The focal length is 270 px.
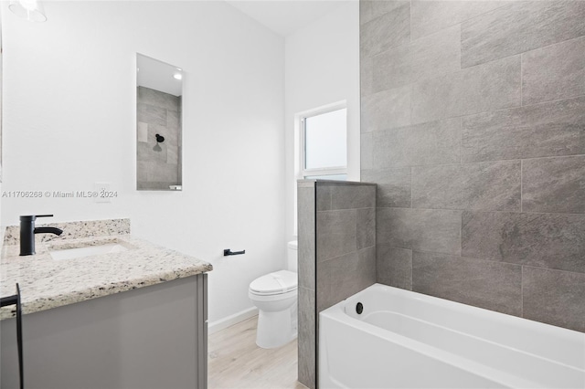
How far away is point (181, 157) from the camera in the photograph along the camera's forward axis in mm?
2129

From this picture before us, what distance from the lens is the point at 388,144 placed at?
2.11m

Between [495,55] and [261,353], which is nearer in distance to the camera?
[495,55]

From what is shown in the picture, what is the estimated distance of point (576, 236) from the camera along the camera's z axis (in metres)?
1.42

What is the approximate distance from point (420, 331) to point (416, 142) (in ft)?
4.25

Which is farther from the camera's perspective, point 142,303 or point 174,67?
point 174,67

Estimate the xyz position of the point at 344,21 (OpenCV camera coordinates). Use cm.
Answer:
(46, -154, 243)

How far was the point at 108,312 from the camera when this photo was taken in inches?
29.0

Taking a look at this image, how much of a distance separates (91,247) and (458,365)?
1.91 m

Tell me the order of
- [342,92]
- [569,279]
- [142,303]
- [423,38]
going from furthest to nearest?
[342,92]
[423,38]
[569,279]
[142,303]

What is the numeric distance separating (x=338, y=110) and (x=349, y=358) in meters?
2.07

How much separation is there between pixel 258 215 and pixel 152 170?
3.53ft

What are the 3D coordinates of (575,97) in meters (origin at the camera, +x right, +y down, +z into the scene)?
(1.47, -0.51, 1.42)

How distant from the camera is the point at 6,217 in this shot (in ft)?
4.70

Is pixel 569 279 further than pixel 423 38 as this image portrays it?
No

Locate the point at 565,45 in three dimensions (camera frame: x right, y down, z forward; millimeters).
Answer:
(1449, -794, 1447)

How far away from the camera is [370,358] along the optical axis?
4.61 feet

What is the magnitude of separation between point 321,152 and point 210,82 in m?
1.23

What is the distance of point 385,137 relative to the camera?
2.12 m

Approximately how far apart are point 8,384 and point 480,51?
249 centimetres

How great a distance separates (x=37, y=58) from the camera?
152cm

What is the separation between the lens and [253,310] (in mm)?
2656

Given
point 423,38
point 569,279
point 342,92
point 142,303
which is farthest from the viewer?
point 342,92
